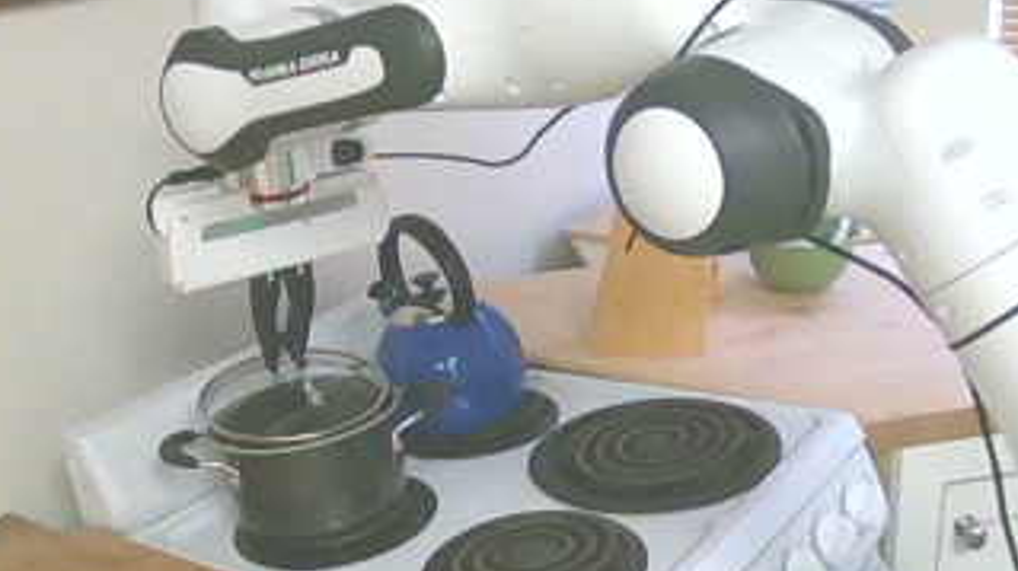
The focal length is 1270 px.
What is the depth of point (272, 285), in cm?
108.5
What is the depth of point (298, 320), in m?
1.112
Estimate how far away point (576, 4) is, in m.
0.708
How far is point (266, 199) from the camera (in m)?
1.031
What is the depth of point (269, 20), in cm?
89.9
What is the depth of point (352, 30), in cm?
77.5
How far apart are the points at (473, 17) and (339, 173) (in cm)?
33.5
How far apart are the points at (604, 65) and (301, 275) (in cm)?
44.9
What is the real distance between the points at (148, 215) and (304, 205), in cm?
12.9
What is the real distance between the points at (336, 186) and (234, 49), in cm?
23.9
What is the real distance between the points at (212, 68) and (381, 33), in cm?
14.5
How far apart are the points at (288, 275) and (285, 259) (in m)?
0.020
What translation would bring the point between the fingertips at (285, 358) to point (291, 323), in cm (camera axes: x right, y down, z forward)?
1.0, -3.0, -2.4
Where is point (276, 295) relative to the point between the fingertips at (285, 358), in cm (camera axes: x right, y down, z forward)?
0.0, -5.3, -4.4
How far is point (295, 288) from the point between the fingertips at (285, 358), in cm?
7.1
